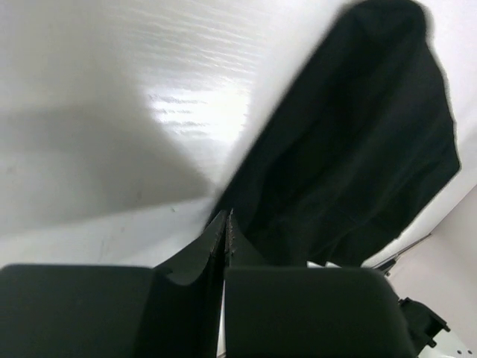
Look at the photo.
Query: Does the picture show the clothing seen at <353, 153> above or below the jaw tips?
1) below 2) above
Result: 2
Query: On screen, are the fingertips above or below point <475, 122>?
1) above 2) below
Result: 2
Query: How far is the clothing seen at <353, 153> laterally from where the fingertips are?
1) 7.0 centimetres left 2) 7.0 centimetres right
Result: 2
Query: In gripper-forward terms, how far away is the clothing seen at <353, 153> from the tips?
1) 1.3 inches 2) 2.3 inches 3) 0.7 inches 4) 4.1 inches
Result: 1
